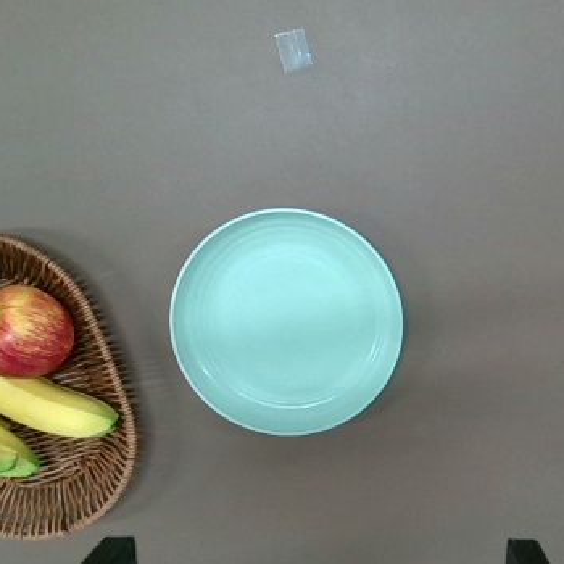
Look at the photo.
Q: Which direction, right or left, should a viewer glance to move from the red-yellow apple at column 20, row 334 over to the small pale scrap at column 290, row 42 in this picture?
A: right
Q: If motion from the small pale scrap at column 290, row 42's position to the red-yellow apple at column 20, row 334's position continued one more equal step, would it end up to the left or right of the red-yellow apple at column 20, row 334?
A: left
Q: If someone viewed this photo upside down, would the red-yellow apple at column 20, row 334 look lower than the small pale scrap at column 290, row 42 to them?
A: no
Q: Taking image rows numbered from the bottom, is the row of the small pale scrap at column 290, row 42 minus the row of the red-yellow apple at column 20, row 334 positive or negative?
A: positive
